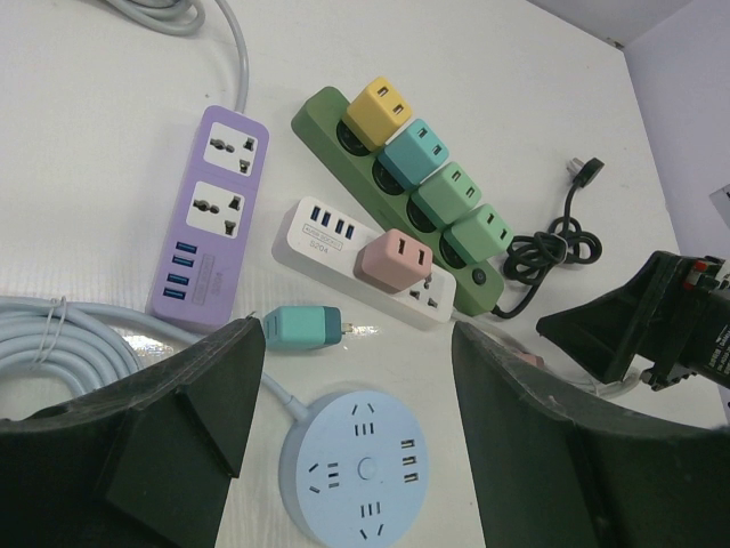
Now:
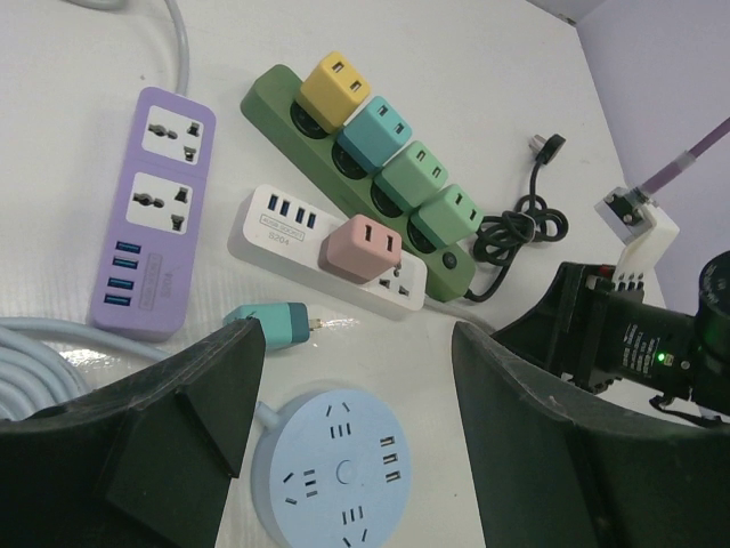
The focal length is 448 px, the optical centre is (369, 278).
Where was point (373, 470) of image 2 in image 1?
[392, 470]
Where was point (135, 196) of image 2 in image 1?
[194, 202]
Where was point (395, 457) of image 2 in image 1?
[414, 459]
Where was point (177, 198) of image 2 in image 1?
[231, 205]
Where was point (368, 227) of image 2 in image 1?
[402, 241]
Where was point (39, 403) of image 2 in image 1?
[106, 379]
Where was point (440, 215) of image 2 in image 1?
[472, 232]
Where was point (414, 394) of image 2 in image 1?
[437, 402]
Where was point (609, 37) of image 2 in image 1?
[658, 61]
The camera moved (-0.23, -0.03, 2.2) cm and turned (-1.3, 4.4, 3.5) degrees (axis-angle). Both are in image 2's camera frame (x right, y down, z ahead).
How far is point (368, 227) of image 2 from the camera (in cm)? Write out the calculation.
Match in image 1: (402, 241)
Lens distortion: small
Corrected for the turn = (402, 241) rotated by (1.3, -4.4, -3.5) degrees = (365, 230)
Parallax in x = 365 - 368 = -3 px, too small to triangulate
Depth ≈ 29.9 cm
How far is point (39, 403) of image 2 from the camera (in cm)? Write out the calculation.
Match in image 1: (106, 379)
Lens distortion: small
Corrected for the turn = (106, 379) rotated by (1.3, -4.4, -3.5) degrees = (66, 391)
Parallax in x = 66 - 39 = 27 px
Pixels from centre = 66 - 369 = -303 px
Depth = (focal length × move right - pixels from centre × move ahead) / parallax = (448 × (-0.23) - (-303) × 2.2) / 27 = (-103.04 - (-666.6)) / 27 = 563.56 / 27 = 20.9 cm
